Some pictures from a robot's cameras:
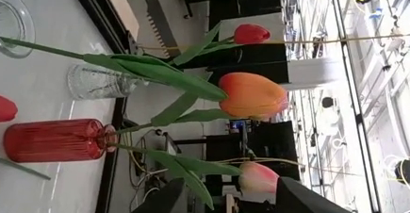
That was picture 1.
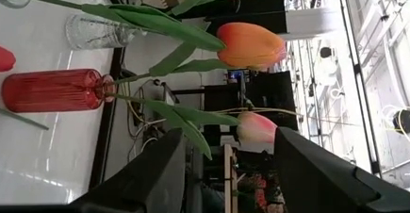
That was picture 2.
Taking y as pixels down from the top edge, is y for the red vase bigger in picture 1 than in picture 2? Yes.
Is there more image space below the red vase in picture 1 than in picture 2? No.
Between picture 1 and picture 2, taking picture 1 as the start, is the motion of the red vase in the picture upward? Yes.
